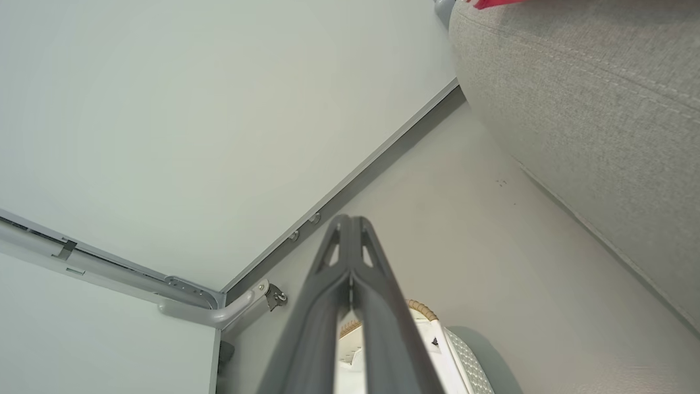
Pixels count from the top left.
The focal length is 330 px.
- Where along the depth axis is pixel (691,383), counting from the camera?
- approx. 0.316 meters
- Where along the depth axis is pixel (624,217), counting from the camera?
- approx. 0.247 meters
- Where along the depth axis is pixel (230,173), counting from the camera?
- approx. 0.782 meters
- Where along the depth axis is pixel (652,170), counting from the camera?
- approx. 0.198 meters
